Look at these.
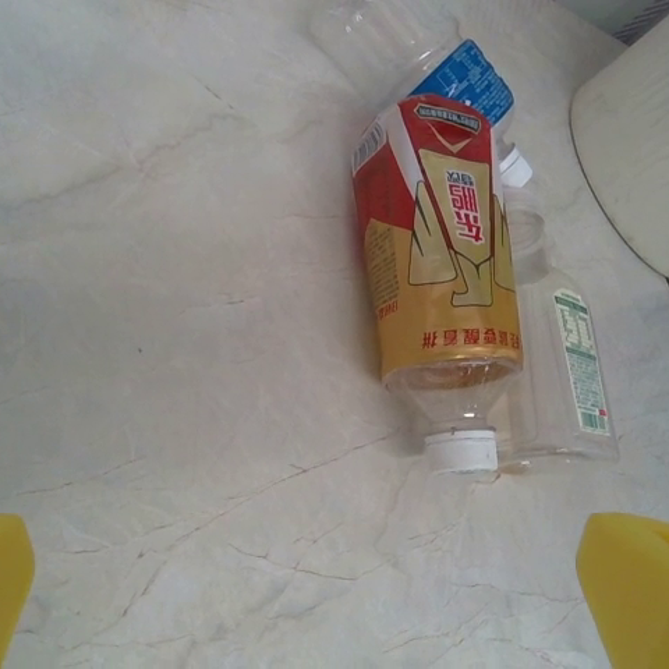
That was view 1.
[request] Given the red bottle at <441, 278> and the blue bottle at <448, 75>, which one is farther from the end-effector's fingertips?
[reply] blue bottle
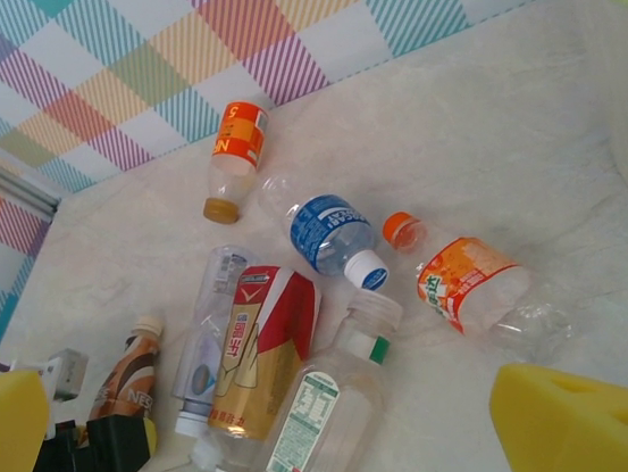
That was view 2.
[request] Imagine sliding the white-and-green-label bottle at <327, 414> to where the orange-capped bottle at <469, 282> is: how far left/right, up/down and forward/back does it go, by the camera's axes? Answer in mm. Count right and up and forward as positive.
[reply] (92, 90, -9)
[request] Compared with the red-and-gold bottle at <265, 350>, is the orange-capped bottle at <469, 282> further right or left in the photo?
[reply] right
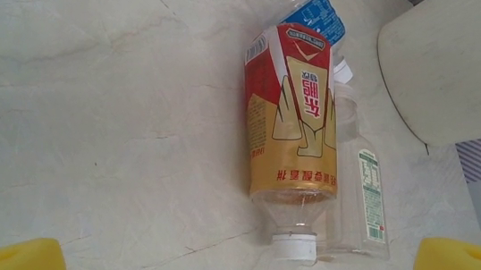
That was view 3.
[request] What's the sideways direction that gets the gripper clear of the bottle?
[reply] left
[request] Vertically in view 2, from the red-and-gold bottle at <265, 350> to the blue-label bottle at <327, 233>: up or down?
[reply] up
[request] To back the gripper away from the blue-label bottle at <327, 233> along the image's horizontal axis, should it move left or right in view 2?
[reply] left
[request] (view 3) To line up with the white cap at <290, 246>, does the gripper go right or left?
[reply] right
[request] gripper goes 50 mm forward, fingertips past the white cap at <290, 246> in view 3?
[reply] Nope.
